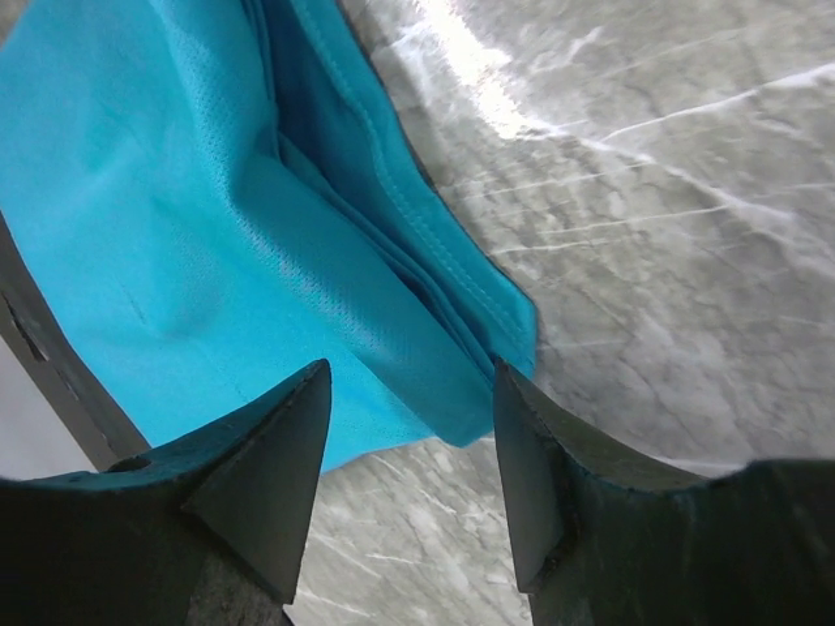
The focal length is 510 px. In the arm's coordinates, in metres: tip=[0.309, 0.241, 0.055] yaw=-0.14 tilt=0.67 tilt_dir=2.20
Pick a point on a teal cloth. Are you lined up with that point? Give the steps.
Teal cloth: at (227, 222)
Spot straight below the gripper: (409, 373)
Error right in the picture ≈ -0.040 m
Error up in the picture ≈ 0.045 m
Picture right, in the arm's axes = (cos(yaw), sin(yaw)) = (cos(-0.14), sin(-0.14)) = (0.990, -0.140)
Picture up, in the arm's axes = (-sin(yaw), cos(yaw)) = (0.140, 0.990)
Move = error right · picture right + error up · picture up = -0.040 · (0.990, -0.140) + 0.045 · (0.140, 0.990) = (-0.033, 0.050) m
Goal = tip + move = (0.309, 0.241) + (-0.033, 0.050) = (0.276, 0.291) m
Distance to move = √((-0.033)² + 0.050²) = 0.060 m
Lined up (within 0.02 m)? 0.060 ≥ 0.02, so no
